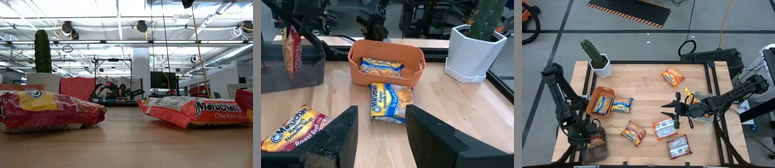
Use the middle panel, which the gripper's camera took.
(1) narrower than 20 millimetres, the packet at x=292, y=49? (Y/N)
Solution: N
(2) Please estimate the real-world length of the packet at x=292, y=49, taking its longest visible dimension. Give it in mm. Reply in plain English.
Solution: 112 millimetres, roughly.
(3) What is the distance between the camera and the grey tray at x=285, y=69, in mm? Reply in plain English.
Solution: That's 461 millimetres.
